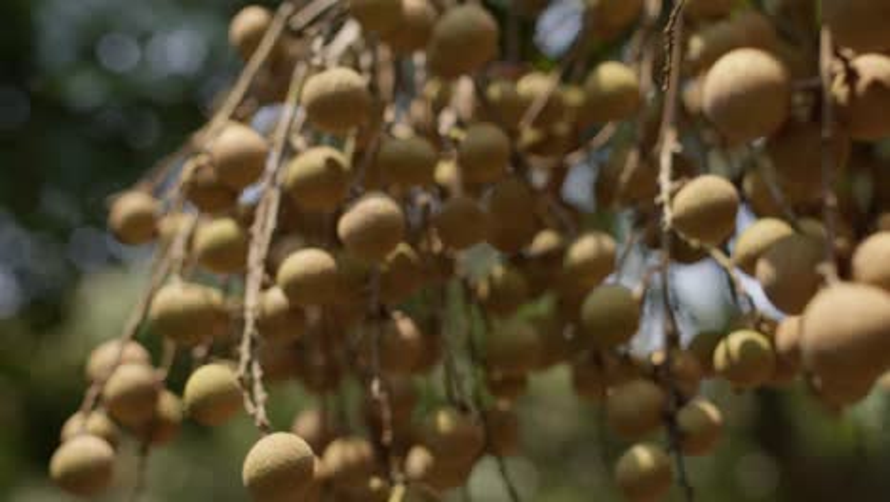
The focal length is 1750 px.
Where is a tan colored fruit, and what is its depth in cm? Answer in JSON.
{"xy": [748, 96], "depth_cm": 45.8}
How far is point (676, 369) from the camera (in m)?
0.553
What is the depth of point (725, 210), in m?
0.490
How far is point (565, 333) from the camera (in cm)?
60.2
